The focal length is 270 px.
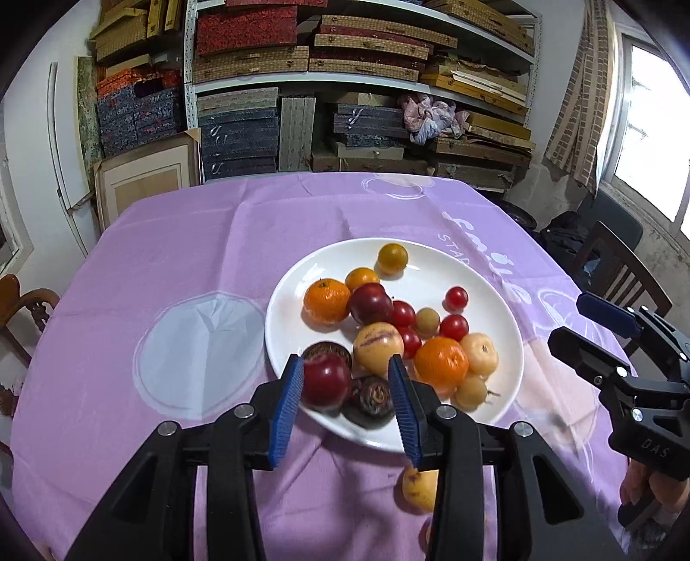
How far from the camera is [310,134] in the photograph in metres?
1.12

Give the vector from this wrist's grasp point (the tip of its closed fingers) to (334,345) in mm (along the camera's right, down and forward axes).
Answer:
(-10, 8, 90)

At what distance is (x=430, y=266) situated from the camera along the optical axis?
32.4 cm

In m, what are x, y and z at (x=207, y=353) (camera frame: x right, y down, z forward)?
(-0.139, 0.059, 0.236)

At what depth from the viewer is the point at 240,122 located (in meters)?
0.98

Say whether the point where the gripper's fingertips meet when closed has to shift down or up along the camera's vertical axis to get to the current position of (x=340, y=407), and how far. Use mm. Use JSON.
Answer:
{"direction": "down", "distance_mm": 49}

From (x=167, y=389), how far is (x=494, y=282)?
423 millimetres

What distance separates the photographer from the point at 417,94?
1.06 metres

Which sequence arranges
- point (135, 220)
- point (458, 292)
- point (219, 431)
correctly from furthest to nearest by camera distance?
point (135, 220), point (458, 292), point (219, 431)

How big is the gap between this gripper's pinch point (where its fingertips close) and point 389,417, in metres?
0.09

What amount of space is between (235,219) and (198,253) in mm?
103

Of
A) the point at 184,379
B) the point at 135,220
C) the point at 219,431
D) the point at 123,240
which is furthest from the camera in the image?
the point at 135,220

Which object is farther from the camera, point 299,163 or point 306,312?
point 299,163

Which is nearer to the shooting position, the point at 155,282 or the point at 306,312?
the point at 306,312

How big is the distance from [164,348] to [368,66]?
51.74 inches

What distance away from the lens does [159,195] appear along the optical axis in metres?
0.52

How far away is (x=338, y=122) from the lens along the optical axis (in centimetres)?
108.0

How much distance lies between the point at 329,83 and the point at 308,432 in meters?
1.42

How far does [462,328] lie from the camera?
23.8cm

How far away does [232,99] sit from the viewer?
897mm

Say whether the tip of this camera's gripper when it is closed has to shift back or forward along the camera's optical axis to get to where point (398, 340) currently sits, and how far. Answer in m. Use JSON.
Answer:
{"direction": "forward", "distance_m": 0.078}

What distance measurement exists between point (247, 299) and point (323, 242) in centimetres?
14.7

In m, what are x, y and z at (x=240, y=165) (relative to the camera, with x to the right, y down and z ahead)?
(-0.524, -0.636, 1.133)

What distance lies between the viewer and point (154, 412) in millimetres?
181

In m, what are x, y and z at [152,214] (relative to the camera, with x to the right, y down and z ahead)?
(-0.417, -0.172, 0.443)

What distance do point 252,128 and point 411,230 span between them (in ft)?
3.44

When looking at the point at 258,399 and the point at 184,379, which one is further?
the point at 184,379
